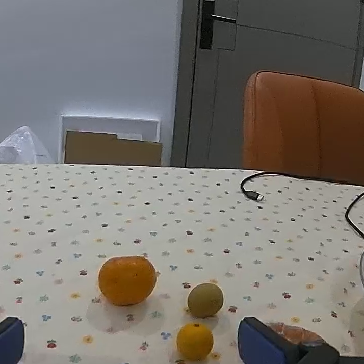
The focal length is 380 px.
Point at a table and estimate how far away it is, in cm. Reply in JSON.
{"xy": [35, 219], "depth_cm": 41.2}
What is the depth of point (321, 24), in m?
1.41
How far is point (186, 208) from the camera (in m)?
0.45
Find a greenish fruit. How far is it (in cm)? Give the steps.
Position in the image: (205, 299)
Edge pixels: (187, 300), (224, 300)
Apparent size = 224 - 187 = 37 px
True size: about 2.8 cm
Distance = focal length * true size / apparent size = 380 * 2.8 / 37 = 28.8 cm
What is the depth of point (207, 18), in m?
1.46
